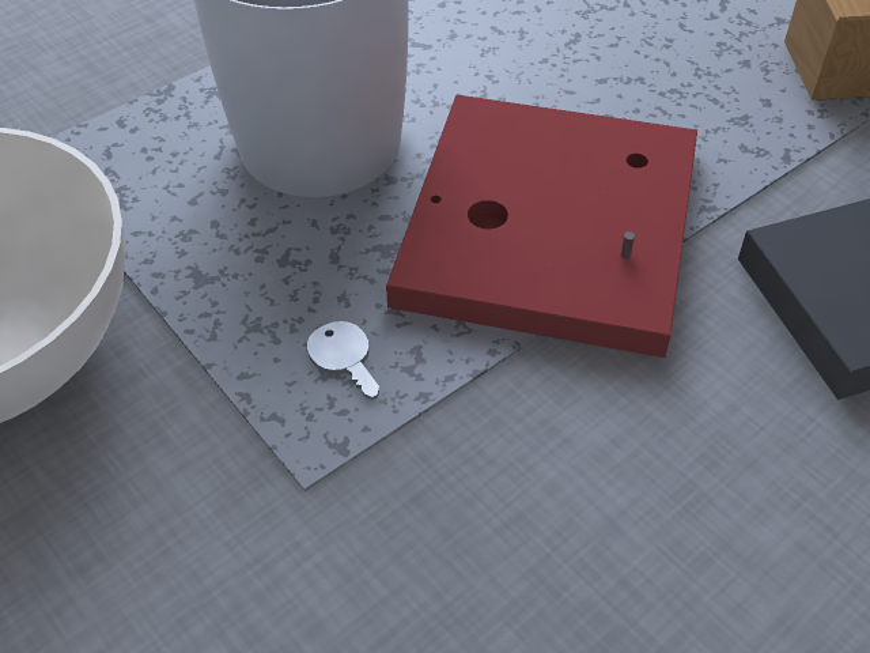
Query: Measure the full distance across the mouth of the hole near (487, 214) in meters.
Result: 0.018
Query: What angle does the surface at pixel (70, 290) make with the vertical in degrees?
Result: 51
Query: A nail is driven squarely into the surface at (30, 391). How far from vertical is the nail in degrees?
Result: 72
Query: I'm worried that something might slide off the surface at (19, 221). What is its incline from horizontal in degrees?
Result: 51
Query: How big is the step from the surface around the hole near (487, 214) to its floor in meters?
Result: 0.010
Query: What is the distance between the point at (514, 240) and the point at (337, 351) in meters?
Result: 0.094
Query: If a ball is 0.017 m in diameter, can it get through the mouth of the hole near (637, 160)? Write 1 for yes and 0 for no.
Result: 0
